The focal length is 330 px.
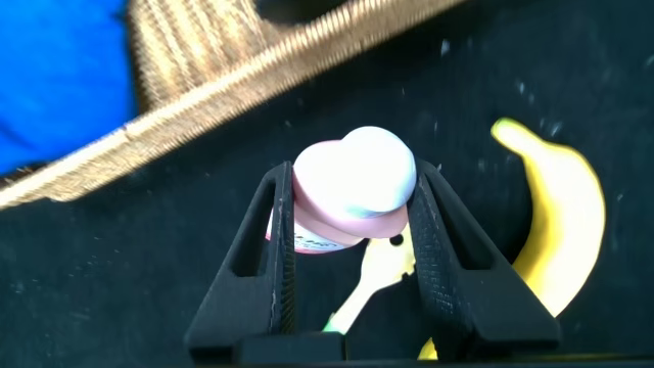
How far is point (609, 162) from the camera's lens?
21.4cm

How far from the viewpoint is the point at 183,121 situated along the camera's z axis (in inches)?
7.87

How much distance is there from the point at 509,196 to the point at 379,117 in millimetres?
103

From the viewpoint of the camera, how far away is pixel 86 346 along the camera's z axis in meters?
0.27

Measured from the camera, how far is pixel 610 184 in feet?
0.70

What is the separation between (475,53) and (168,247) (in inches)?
10.29

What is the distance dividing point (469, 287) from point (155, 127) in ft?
0.55

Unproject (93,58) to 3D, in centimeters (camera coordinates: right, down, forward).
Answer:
(-14.4, -7.9, 20.8)

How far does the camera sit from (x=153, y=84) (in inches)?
9.10

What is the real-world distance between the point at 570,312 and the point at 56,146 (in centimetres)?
36.5

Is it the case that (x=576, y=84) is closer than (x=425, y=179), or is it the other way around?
(x=425, y=179)

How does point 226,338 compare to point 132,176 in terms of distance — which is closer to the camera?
point 226,338

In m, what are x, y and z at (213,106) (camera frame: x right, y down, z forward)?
(-0.064, -0.046, 0.198)

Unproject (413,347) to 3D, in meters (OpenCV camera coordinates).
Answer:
(0.068, 0.120, 0.239)

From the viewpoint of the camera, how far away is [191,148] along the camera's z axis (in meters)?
0.24

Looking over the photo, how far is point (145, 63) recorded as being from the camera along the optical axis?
0.753ft

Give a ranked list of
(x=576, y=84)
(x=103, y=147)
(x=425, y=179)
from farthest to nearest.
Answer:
1. (x=576, y=84)
2. (x=103, y=147)
3. (x=425, y=179)

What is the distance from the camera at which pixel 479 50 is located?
0.22 m

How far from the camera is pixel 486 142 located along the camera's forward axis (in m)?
0.22

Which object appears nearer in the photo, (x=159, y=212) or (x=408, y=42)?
(x=408, y=42)

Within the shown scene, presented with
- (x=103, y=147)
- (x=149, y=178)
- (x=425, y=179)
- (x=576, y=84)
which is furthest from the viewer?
(x=149, y=178)

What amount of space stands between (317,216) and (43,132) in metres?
0.21

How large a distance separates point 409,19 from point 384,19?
27 millimetres
